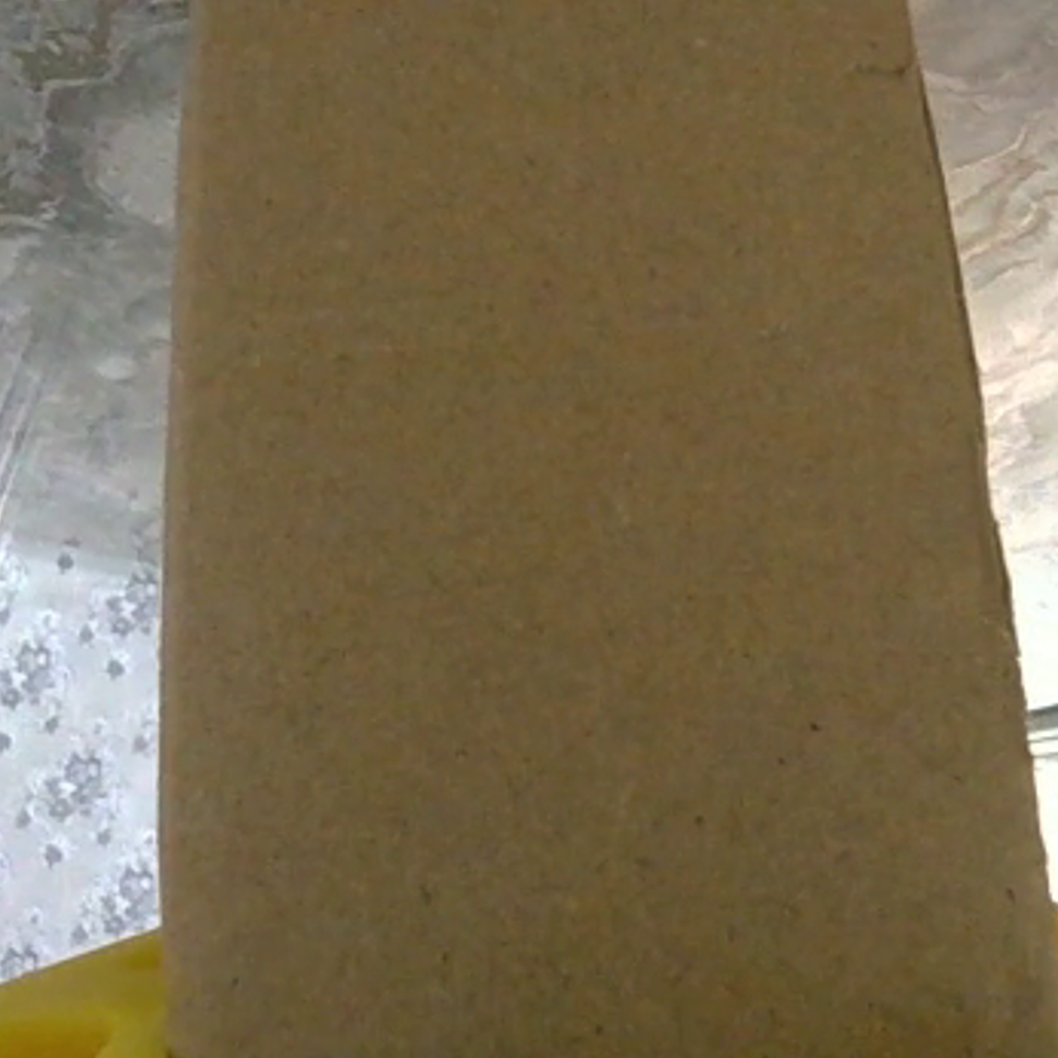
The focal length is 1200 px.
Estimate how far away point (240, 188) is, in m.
0.077
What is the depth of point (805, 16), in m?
0.079
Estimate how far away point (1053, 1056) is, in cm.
6.7
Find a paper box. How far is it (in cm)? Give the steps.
Location: (564, 444)
Opposite edges: (166, 501), (989, 501)
Span in the image = 989 - 166 = 823 px
Actual span ≈ 5.0 cm
Distance = focal length * actual span / span in the image = 1200 * 5.0 / 823 = 7.3 cm
